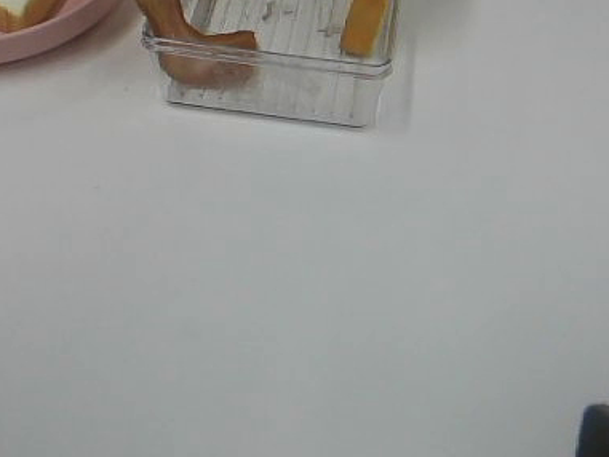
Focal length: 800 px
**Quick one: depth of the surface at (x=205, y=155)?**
about 43.3 centimeters

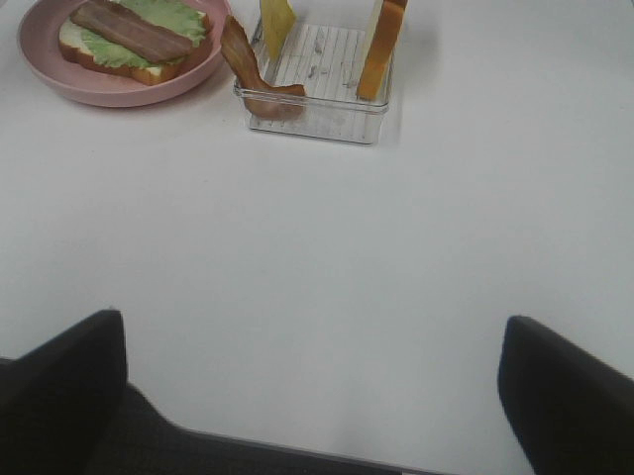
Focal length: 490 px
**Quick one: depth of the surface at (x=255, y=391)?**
about 32.1 centimeters

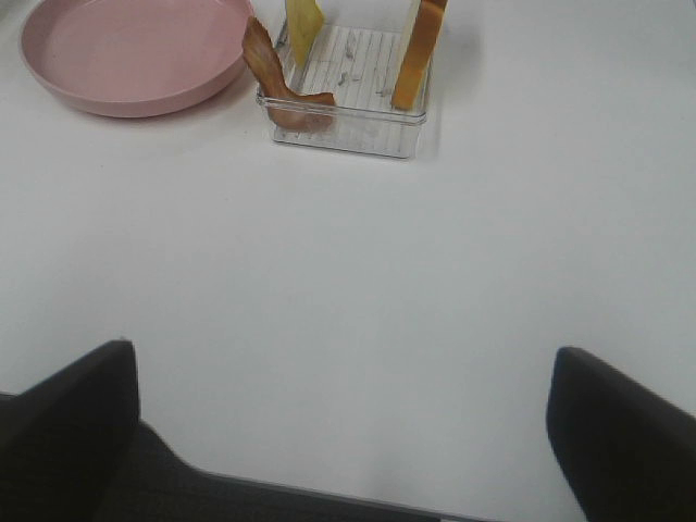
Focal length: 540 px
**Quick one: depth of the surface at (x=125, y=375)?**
about 11.2 centimeters

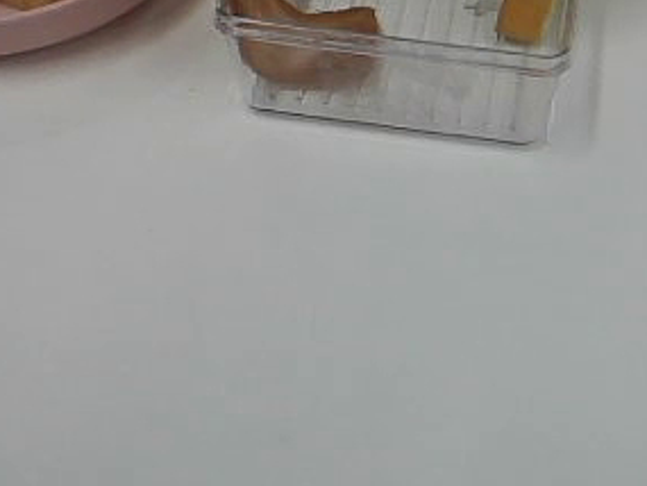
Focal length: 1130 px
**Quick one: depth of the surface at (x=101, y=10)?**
about 47.3 centimeters

